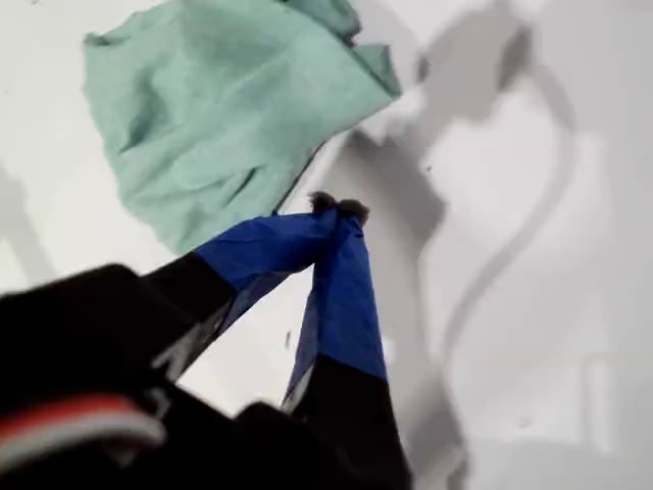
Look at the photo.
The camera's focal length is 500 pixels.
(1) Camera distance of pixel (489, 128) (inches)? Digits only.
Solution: 10.3
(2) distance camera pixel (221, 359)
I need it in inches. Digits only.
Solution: 13.5
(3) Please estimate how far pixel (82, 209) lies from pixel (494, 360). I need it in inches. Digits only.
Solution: 11.6
